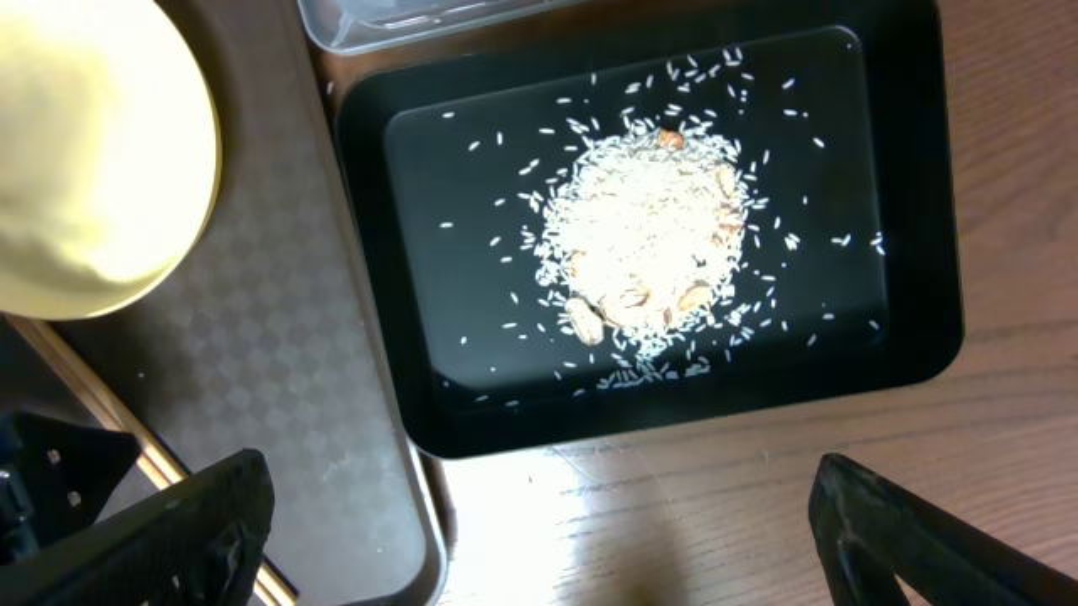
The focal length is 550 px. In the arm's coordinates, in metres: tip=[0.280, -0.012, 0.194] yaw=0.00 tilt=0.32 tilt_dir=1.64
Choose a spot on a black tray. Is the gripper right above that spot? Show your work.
Black tray: at (859, 51)
Going straight down, the gripper lands at: (543, 325)
Gap right in the picture ~ 0.157 m
Gap up in the picture ~ 0.141 m
Picture right, in the arm's axes = (cos(yaw), sin(yaw)) = (cos(0.00), sin(0.00)) = (1.000, 0.000)
Picture up, in the arm's axes = (-sin(yaw), cos(yaw)) = (0.000, 1.000)
Move = gap right * picture right + gap up * picture up = 0.157 * (1.000, 0.000) + 0.141 * (0.000, 1.000) = (0.157, 0.141) m
Target = tip + move = (0.280, -0.012) + (0.157, 0.141) = (0.437, 0.129) m
Length of the move = sqrt(0.157**2 + 0.141**2) = 0.211 m
Lined up (within 0.02 m)? 0.211 >= 0.02, so no
